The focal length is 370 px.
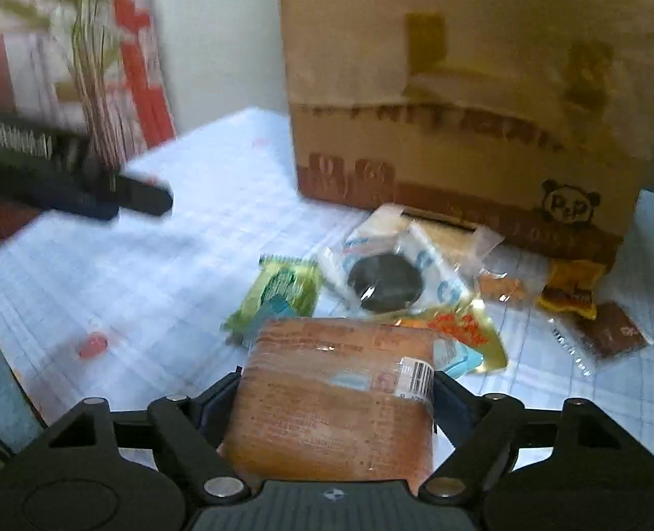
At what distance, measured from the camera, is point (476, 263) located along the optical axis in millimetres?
239

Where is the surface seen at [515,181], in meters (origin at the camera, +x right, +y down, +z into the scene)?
(0.135, -0.062, 0.243)

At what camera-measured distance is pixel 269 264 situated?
0.25 metres

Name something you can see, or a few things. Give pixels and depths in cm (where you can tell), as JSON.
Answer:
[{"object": "dark round cookie", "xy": [385, 280], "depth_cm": 23.1}, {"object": "yellow-orange packet", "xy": [468, 335]}, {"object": "big orange-brown packet", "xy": [332, 397], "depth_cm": 11.3}, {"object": "green packet", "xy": [280, 290], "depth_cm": 23.1}]

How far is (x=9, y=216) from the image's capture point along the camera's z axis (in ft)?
1.56

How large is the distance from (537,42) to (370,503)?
25.2 cm

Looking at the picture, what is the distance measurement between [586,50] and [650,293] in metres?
0.19

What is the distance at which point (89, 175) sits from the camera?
121 mm

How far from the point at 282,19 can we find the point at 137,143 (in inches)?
24.53

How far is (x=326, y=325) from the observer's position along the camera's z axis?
14.0 cm

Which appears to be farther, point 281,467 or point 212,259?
point 212,259

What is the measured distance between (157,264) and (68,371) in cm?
11.9

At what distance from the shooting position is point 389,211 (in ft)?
0.96

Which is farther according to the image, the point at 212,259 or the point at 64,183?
the point at 212,259

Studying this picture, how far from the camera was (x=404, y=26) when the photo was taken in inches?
8.50

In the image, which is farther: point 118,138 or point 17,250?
point 118,138

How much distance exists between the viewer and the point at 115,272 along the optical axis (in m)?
0.29

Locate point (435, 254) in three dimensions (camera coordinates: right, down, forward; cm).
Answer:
(7.0, -0.8, 24.1)
